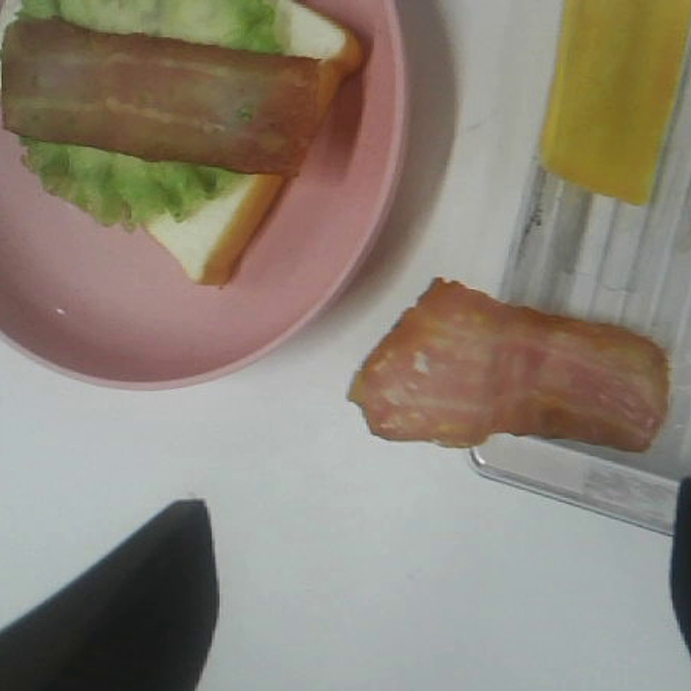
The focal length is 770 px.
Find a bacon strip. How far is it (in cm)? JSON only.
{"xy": [142, 96], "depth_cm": 27.8}
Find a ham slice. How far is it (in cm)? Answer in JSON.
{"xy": [469, 367], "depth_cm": 22.4}
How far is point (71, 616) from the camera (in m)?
0.08
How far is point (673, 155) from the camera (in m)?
0.27
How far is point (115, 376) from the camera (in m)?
0.29
